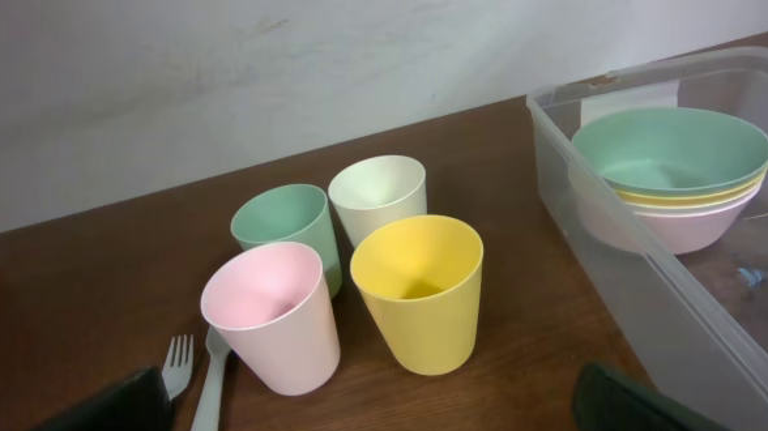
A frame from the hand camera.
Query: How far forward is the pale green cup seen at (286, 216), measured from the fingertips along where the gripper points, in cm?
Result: 26.6 cm.
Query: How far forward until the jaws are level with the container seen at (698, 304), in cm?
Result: 7.4 cm.
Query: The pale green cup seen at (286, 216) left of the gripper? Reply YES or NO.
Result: YES.
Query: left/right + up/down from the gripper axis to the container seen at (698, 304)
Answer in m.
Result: Right by 0.134 m, then down by 0.030 m.
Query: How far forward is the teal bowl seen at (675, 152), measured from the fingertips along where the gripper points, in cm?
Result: 26.8 cm.
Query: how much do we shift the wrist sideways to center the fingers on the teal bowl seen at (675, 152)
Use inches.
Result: Right by 9.6 in.
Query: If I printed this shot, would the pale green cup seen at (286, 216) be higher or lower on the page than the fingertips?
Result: Higher.
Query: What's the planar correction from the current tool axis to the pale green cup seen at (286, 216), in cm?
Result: Left by 7.8 cm, then down by 7.4 cm.
